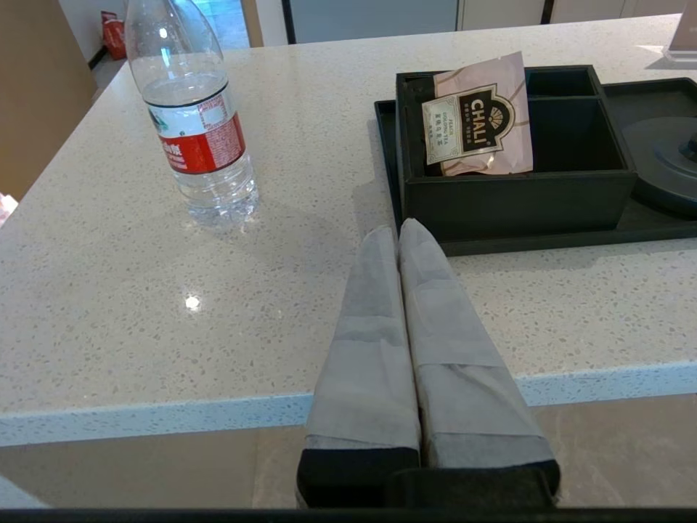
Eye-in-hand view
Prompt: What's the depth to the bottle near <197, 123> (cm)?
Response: I'd estimate 33.8 cm.

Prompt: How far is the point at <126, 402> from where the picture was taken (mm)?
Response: Around 300 mm.

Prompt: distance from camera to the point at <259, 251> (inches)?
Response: Maybe 15.3 in.

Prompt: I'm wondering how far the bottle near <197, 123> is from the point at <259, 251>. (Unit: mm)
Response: Looks like 109 mm.

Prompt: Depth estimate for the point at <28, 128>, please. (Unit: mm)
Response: The depth is 1998 mm.

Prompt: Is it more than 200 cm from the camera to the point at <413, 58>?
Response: no

